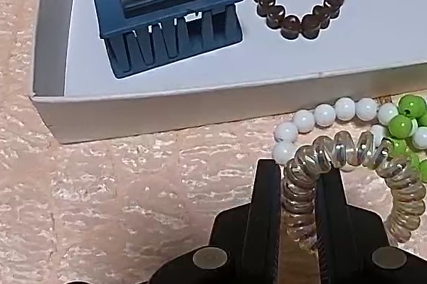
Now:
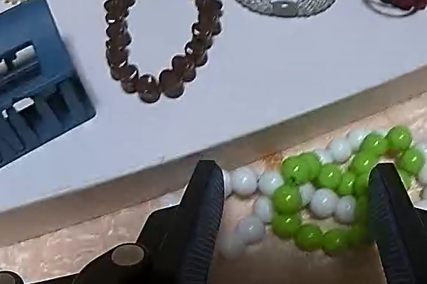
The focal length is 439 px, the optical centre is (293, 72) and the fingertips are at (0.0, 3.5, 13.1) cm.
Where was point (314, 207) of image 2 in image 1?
[415, 140]
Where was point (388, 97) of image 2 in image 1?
out of view
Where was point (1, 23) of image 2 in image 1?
out of view
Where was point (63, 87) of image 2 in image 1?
[228, 10]
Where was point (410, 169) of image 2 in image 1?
out of view
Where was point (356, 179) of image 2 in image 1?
out of view
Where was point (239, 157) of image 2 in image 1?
[363, 90]
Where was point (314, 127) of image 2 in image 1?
[419, 81]
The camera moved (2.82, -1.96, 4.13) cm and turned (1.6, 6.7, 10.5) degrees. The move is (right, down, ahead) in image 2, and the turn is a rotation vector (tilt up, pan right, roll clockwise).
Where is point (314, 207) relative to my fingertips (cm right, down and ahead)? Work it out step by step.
Same point in image 1: (415, 140)
Lens distortion: small
Without the rotation = (415, 140) rotated by (-1.6, -6.7, -10.5) degrees = (373, 132)
Shift in y = 132 - 207 = -75 px
Pixels from centre = 132 - 72 = 60 px
Depth = (focal length · move down - pixels from centre · move ahead) / shift = (439 · (-1.96) - 60 · 4.13) / (-75) = (-860.44 - 247.8) / (-75) = -1108.24 / (-75) = 14.8 cm
Right of the camera = (x - centre x) · depth / focal length = (314 - 293) · 14.8 / 439 = 0.7 cm
Down from the camera = (y - centre y) · depth / focal length = (207 - 72) · 14.8 / 439 = 4.6 cm
Offset = (right, down, depth) - fingertips = (0.7, 4.6, 14.8) - (0.0, 3.5, 13.1) = (0.7, 1.1, 1.7) cm
Between the fingers? maybe
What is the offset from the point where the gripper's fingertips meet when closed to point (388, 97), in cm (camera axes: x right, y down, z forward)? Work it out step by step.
Same point in image 1: out of view, so can't triangulate
Depth ≈ 16.4 cm
Right of the camera = (x - centre x) · depth / focal length = (388 - 293) · 16.4 / 439 = 3.5 cm
Down from the camera = (y - centre y) · depth / focal length = (97 - 72) · 16.4 / 439 = 0.9 cm
Offset = (right, down, depth) - fingertips = (3.5, 0.9, 16.4) - (0.0, 3.5, 13.1) = (3.5, -2.6, 3.3) cm
Between the fingers? no
